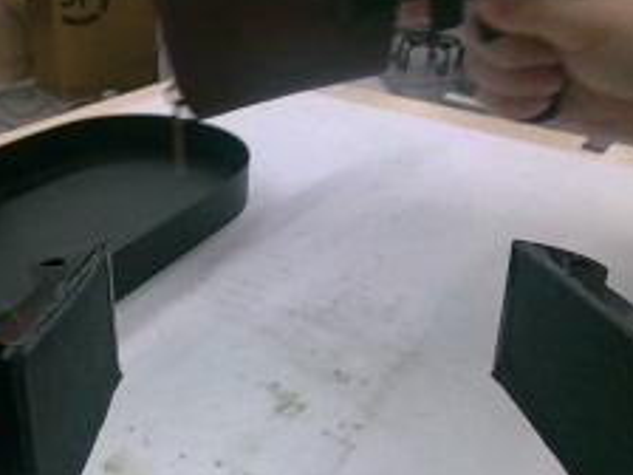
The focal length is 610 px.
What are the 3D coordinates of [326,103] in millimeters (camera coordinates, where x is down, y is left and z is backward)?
(-137, -8, -641)

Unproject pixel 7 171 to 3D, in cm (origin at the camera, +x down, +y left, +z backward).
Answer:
(-4.5, 20.8, -39.5)

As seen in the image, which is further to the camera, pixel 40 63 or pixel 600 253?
pixel 40 63

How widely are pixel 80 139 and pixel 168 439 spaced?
0.946ft

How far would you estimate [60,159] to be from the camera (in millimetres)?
435

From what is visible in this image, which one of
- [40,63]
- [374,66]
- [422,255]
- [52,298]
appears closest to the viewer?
[52,298]

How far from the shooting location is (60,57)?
7.969 feet

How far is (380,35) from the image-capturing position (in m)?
0.282

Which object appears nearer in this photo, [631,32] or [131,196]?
[631,32]

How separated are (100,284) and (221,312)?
8.51 inches

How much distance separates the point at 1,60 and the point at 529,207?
272.5 cm

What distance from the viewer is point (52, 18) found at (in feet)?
7.703

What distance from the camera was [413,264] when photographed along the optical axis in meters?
0.369

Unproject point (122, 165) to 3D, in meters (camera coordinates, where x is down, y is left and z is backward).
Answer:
(-0.055, 0.148, -0.457)

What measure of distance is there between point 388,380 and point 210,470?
0.094 m

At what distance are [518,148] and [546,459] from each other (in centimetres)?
36.7

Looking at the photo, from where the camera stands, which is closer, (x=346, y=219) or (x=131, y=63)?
(x=346, y=219)

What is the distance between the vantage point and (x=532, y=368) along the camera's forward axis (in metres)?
0.100

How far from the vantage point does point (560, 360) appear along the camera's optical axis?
0.305 feet

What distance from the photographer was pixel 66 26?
2388 mm

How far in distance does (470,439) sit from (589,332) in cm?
18.0

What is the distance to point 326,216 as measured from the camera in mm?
413

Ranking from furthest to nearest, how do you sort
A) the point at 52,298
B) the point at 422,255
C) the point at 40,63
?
the point at 40,63 → the point at 422,255 → the point at 52,298
